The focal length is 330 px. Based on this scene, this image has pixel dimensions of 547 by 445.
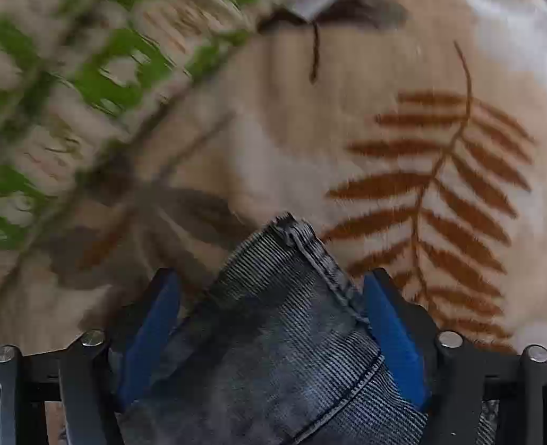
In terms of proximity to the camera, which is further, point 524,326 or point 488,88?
point 488,88

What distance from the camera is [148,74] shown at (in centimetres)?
14.1

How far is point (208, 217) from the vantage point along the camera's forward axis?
0.158 m

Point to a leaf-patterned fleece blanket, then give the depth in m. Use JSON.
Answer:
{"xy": [456, 131], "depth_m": 0.155}

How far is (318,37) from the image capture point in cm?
17.4

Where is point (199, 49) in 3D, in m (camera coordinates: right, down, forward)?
(-0.039, -0.090, 0.151)

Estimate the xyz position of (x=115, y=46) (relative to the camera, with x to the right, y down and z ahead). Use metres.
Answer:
(-0.076, -0.083, 0.127)

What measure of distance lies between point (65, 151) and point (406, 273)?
174 mm

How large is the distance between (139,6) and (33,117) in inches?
2.97

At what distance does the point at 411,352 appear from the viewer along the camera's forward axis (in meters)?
0.073

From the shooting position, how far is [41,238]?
0.168 meters

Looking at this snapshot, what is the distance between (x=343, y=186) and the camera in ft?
0.514

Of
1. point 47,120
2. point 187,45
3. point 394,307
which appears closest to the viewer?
point 394,307

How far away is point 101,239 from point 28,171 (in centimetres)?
5.3

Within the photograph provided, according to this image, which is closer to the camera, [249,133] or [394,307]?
[394,307]

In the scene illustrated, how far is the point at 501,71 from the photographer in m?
0.157

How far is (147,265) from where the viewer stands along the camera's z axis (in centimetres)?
15.1

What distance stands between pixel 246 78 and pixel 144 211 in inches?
3.56
